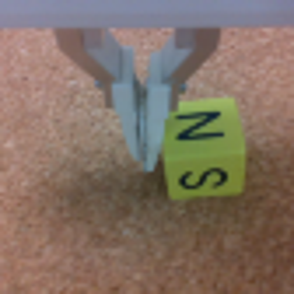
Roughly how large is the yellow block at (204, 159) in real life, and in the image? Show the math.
Real size ≈ 4.5 cm
Opposite edges: (204, 99), (204, 194)
Size in the image = 194 - 99 = 95 px
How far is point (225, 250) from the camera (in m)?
0.16
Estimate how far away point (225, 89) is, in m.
0.22
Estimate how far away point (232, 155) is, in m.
0.15
